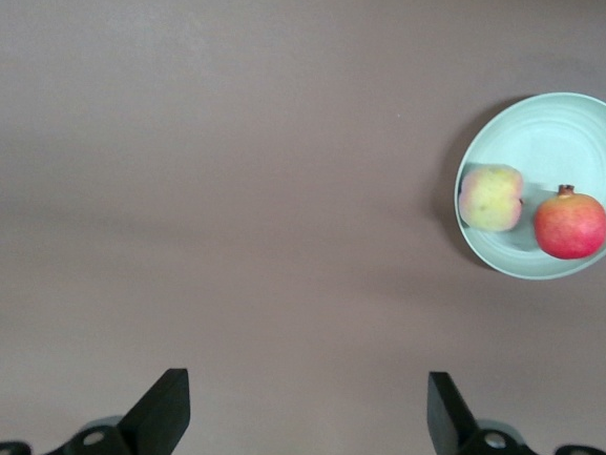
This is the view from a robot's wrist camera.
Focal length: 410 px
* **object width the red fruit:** 7.5 centimeters
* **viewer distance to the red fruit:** 43.2 centimeters
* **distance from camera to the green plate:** 48.9 centimeters
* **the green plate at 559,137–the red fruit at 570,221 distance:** 12.0 centimeters
